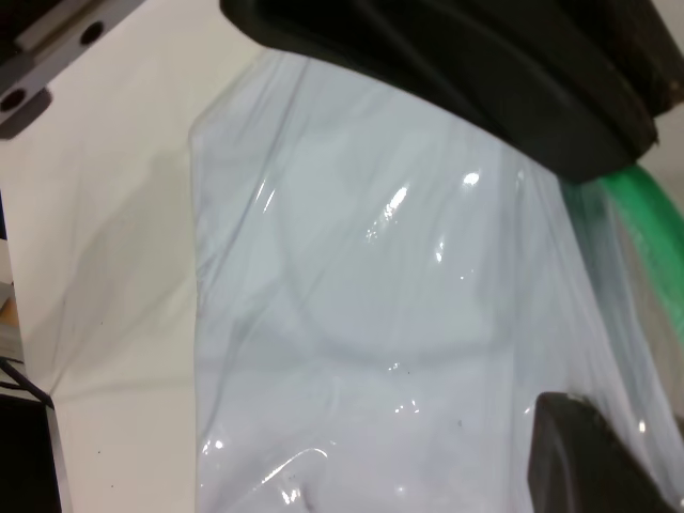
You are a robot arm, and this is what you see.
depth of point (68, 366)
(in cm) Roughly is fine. 41 cm
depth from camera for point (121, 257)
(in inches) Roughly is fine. 16 in
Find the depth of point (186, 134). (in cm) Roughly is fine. 40 cm
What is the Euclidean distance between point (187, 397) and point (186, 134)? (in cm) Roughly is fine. 17 cm
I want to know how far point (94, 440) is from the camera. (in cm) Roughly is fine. 36 cm
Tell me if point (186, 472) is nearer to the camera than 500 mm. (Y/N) Y
